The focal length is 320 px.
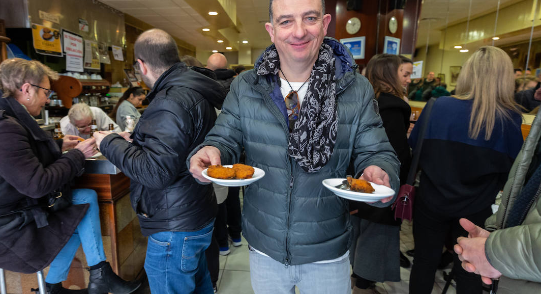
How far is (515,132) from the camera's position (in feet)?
6.13

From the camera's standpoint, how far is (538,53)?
484cm

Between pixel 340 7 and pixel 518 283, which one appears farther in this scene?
pixel 340 7

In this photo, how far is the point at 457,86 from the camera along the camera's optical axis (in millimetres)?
2015

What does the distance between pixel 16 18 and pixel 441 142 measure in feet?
15.2

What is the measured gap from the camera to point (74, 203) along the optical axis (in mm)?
1797

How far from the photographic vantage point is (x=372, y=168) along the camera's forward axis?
117 cm

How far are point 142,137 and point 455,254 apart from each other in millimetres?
2171

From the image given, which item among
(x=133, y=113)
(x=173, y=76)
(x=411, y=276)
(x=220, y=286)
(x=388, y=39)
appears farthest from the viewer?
(x=388, y=39)

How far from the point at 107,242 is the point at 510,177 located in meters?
2.17

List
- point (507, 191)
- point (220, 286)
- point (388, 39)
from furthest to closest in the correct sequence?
point (388, 39) → point (220, 286) → point (507, 191)

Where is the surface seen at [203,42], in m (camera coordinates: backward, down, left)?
(-10.45, -3.50, 2.27)

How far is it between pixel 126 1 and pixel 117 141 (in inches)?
185

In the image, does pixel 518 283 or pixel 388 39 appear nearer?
pixel 518 283

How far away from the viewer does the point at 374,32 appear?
6092mm

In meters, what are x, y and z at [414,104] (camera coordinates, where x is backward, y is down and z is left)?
(-6.33, -0.81, -2.72)

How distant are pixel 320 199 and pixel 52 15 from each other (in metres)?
4.61

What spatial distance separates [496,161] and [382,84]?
2.77 ft

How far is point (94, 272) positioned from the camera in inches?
68.6

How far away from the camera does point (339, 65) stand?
1.32m

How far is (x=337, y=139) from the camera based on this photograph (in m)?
1.27

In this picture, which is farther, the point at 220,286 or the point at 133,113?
the point at 133,113

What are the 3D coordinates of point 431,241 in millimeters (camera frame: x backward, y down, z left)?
(-2030, 574, -969)
